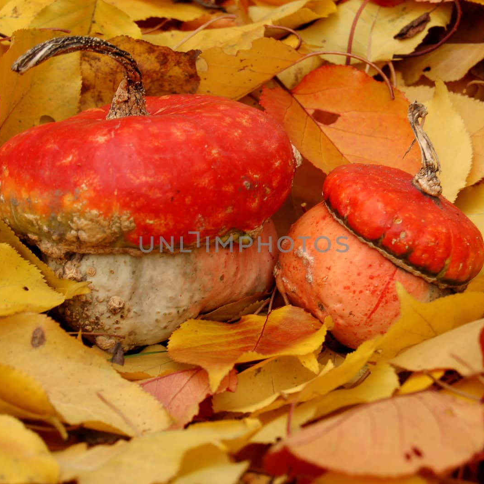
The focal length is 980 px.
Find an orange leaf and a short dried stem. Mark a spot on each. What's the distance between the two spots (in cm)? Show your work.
Orange leaf: at (387, 437), depth ≈ 31.9 cm
Short dried stem: at (95, 44), depth ≈ 39.2 cm
Gap across the image ≈ 17.8 cm
Depth gap = 39.2 - 31.9 = 7.3 cm
Total distance = √(gap across the image² + depth gap²) = √(17.8² + 7.3²) = 19.2 cm
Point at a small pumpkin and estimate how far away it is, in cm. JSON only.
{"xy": [146, 200], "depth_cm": 37.4}
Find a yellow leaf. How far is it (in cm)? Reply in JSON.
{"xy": [60, 373], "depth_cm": 36.9}
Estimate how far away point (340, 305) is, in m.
0.41
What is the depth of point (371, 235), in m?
0.40
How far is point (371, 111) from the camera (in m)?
0.47
